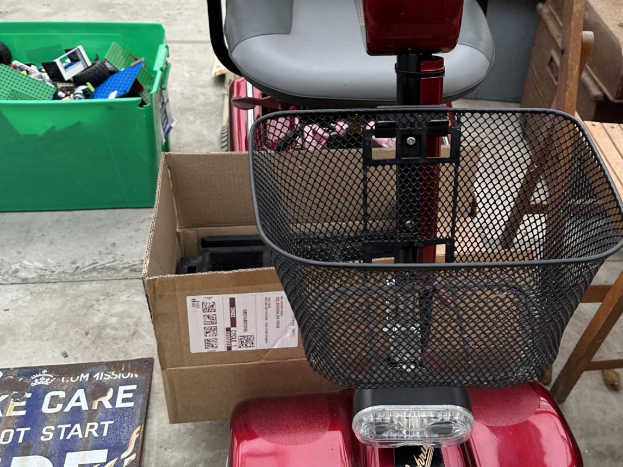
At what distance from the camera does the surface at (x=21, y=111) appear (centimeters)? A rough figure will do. 155 cm.
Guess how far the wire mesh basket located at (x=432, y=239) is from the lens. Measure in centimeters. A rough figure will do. 99 cm.
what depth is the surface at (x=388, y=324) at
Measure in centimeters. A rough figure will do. 89 cm.
